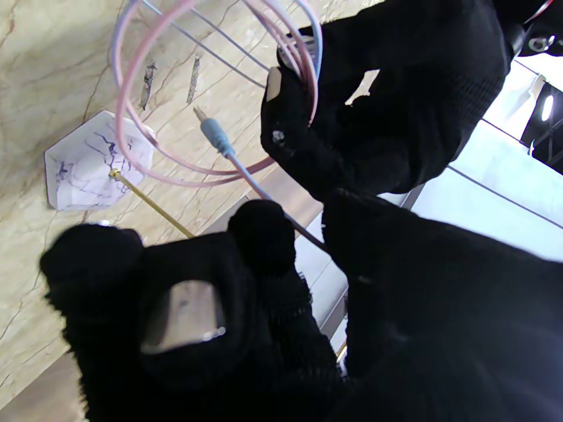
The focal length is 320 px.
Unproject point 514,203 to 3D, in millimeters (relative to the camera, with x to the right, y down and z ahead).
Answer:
(753, -24, 1000)

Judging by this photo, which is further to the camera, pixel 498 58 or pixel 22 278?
pixel 22 278

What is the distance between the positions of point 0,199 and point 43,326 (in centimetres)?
20.7

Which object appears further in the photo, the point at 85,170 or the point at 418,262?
the point at 85,170

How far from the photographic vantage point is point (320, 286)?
65.3cm

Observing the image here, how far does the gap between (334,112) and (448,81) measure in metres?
0.048

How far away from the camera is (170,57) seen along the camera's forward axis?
0.271 m

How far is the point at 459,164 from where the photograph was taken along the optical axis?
1.064m

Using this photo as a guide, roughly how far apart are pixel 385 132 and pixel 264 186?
22.94 inches

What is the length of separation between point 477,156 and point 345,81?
3.910 feet

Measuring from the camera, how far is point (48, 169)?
0.241m

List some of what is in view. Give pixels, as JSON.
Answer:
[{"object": "blue plug", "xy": [216, 138]}]

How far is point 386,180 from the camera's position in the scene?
0.138 meters

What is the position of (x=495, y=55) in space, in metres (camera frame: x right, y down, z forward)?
(0.088, -0.064, 0.128)

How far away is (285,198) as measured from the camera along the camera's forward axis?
73.1 centimetres

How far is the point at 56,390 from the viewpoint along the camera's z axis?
0.444 metres

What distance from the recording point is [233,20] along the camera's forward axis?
0.994 ft

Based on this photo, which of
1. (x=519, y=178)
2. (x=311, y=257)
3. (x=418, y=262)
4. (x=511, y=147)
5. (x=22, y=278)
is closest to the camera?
(x=418, y=262)
